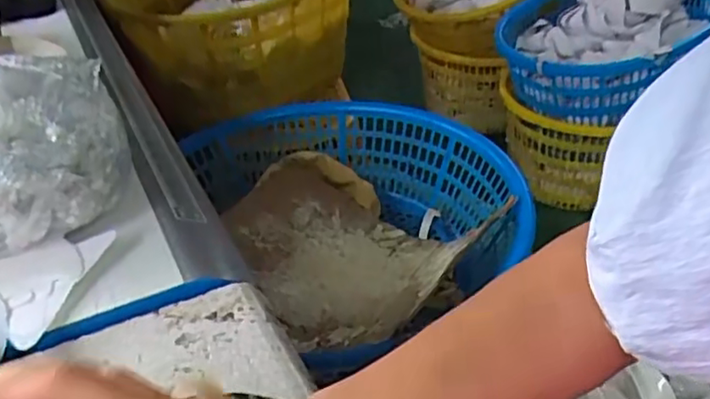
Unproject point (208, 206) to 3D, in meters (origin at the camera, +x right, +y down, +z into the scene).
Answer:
(-0.122, 0.007, 0.551)

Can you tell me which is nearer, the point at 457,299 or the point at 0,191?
the point at 0,191

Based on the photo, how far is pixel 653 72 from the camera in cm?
135.1

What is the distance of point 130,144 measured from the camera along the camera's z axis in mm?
546

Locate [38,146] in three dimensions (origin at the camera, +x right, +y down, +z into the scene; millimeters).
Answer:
(-216, -35, 461)

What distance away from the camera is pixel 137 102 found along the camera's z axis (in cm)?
69.1

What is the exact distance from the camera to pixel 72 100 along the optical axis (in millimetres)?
504

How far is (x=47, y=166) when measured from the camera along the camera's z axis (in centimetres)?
45.1

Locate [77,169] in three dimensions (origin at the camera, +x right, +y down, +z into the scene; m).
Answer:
(-0.195, -0.020, 0.472)

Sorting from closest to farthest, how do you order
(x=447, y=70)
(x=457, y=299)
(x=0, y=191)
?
(x=0, y=191), (x=457, y=299), (x=447, y=70)

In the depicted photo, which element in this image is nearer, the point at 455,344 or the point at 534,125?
the point at 455,344

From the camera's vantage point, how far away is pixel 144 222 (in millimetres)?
490

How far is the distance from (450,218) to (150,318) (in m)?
0.641

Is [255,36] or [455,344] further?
[255,36]

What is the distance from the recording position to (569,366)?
0.983 feet

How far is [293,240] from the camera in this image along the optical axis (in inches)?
35.92

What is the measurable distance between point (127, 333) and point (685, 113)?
34.5cm

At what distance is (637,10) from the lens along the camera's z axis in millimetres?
1547

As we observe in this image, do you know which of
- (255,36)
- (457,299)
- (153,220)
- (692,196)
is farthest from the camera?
(255,36)

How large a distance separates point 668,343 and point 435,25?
65.09 inches

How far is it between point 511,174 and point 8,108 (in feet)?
1.908

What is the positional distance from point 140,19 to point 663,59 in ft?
3.490

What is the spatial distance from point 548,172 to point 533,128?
5.40 inches
